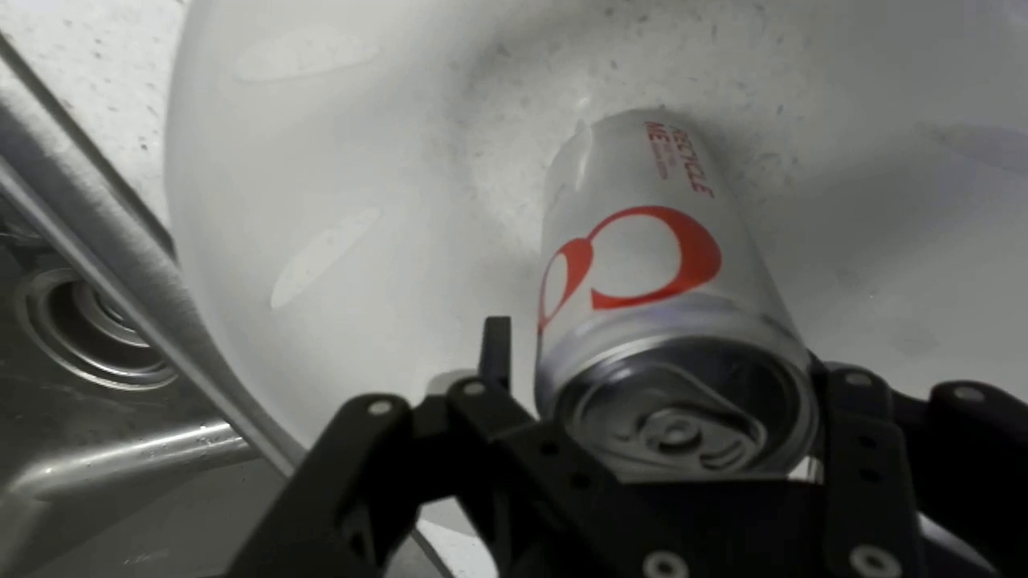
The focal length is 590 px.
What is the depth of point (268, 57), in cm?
17.7
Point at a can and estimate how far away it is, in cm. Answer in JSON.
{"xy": [672, 362], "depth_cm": 11.8}
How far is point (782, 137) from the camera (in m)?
0.190
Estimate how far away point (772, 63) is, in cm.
17.7
